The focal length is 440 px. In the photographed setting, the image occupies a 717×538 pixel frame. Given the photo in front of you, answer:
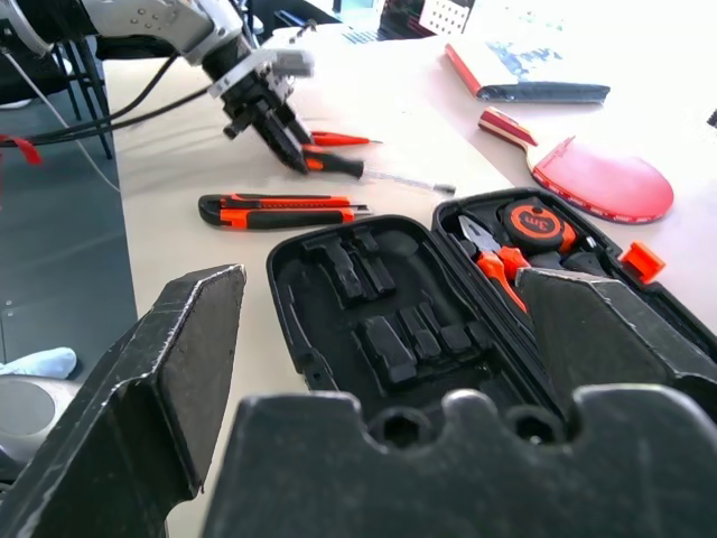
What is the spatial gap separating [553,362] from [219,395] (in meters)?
0.063

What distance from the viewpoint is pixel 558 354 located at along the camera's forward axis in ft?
0.274

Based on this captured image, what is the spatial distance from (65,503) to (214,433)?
0.095 feet

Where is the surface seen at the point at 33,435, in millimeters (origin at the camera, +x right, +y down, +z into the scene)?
(-232, 122, 319)

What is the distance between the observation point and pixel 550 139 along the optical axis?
0.522m

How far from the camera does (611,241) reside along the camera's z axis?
0.370m

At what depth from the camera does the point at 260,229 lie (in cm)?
39.0

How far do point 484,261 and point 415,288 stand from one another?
6.0 centimetres

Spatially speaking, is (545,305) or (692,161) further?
(692,161)

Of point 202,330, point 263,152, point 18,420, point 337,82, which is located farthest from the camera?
point 337,82

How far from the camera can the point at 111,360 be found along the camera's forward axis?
61mm

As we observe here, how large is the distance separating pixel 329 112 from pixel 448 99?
16.7cm

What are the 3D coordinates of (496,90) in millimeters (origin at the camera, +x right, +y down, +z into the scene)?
(189, -233, 586)

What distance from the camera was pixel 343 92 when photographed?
582mm

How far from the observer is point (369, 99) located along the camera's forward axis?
0.575 metres

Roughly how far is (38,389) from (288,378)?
20.8cm

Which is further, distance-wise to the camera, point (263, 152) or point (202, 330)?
point (263, 152)

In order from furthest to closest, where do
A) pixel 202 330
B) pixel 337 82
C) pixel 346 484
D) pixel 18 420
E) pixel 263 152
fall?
1. pixel 337 82
2. pixel 263 152
3. pixel 18 420
4. pixel 202 330
5. pixel 346 484

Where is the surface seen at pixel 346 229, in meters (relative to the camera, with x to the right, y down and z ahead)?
(-0.005, -0.031, 0.366)

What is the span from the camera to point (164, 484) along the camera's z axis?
64 millimetres

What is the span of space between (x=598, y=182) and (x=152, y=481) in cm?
50.6

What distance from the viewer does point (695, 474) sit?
4.3 cm
